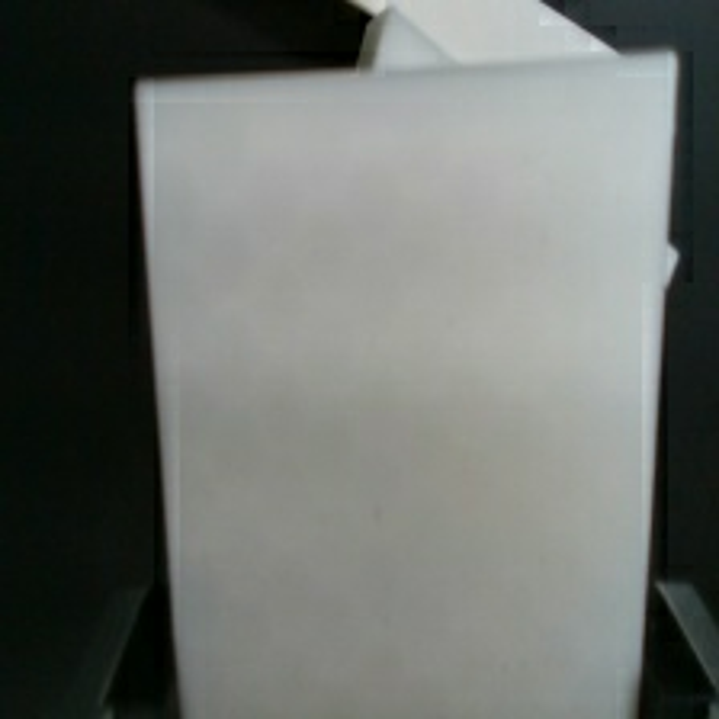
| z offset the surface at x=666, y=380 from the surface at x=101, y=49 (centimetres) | 3.2 |
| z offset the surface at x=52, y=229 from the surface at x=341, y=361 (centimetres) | 15.8 |
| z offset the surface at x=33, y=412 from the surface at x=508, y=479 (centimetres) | 17.1 |
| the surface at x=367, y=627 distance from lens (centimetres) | 6.9 |
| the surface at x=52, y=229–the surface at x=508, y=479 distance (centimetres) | 22.3 |
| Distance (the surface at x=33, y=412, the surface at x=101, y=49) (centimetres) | 10.1 |
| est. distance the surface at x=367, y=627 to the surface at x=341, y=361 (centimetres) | 2.1 |
